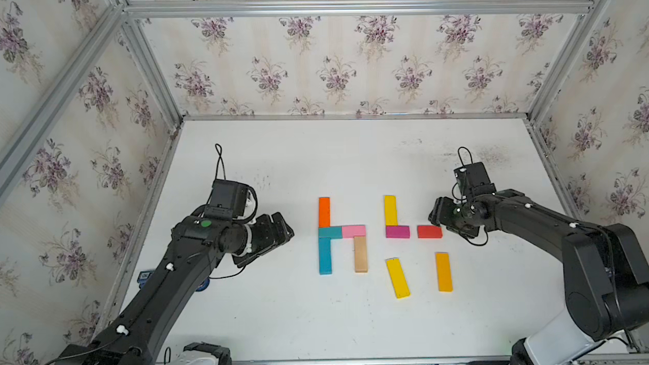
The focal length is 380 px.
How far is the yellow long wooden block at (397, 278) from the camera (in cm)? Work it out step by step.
Opposite edges: (391, 257), (403, 298)
True span: about 9.5 cm
Apparent span = sqrt((403 - 391)^2 + (298 - 257)^2) = 43 px
Distance = focal length * true span / apparent span = 380 * 9.5 / 43 = 84.0 cm
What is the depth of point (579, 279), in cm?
47.6
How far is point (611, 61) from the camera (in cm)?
94.6
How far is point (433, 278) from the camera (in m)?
0.900
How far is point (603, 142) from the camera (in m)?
0.984
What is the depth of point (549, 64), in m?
1.133
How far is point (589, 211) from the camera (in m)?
1.031
